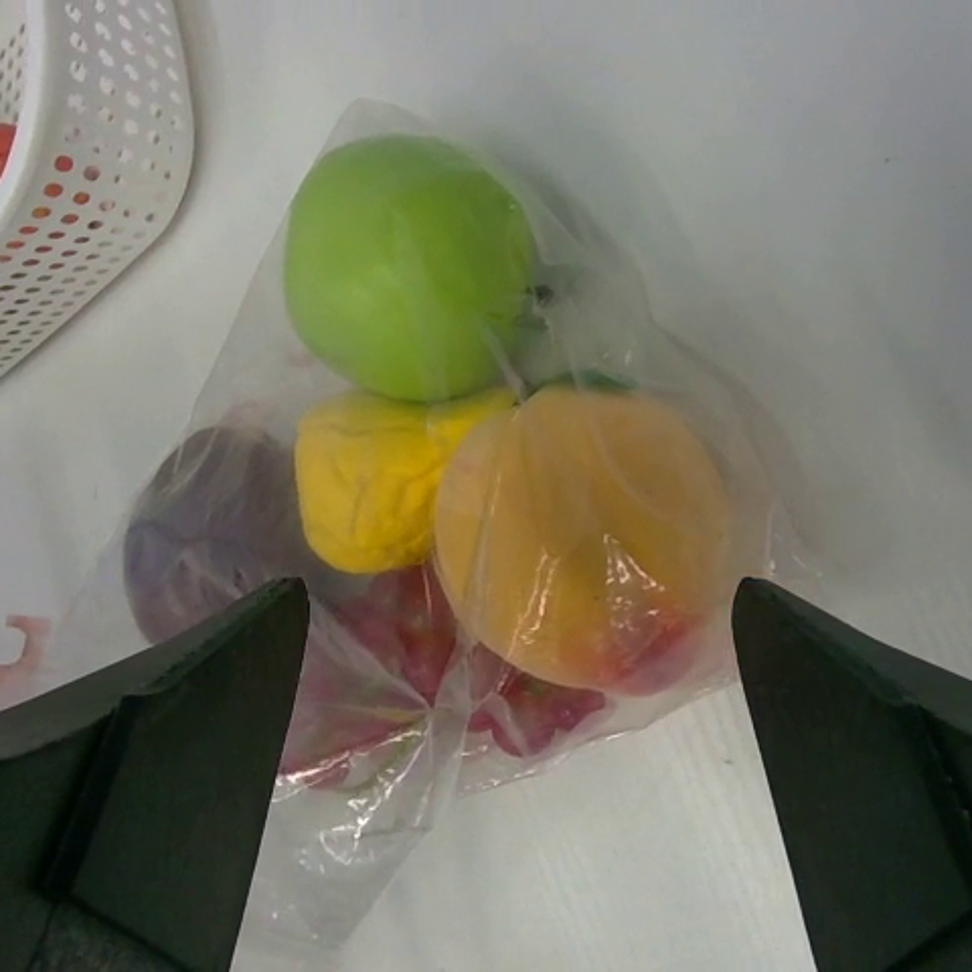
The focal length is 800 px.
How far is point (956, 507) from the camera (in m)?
0.207
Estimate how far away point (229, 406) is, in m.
0.360
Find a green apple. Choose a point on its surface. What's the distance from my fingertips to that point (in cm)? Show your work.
Where the fingertips would meet: at (517, 598), depth ~ 14.9 cm
Green apple: at (408, 252), depth ~ 21.1 cm
Forward = object depth - fingertip depth = 21.1 - 14.9 = 6.2 cm
Right of the fingertips ~ -3.0 cm
Down from the fingertips ~ -8.4 cm
Straight-line distance = sqrt(forward**2 + right**2 + down**2) = sqrt(6.2**2 + (-3.0)**2 + (-8.4)**2) = 10.9 cm
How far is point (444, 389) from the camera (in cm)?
23.6
